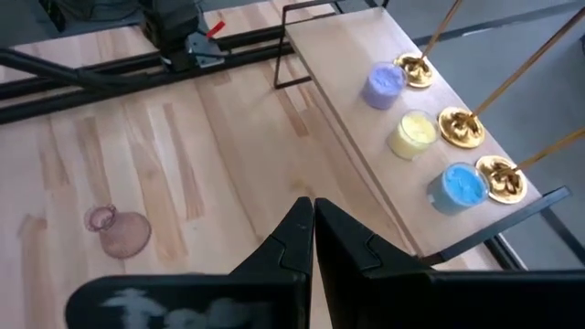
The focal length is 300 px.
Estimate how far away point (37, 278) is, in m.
0.402
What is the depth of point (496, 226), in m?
0.319
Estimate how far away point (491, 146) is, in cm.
41.3
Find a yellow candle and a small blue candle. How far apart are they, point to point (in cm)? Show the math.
Yellow candle: at (413, 136), depth: about 35.7 cm
Small blue candle: at (458, 190), depth: about 33.4 cm
Offset in the image plane: about 7.5 cm
Depth offset = 35.7 - 33.4 = 2.3 cm
Distance = sqrt(offset in the image plane^2 + depth offset^2) = sqrt(7.5^2 + 2.3^2) = 7.8 cm
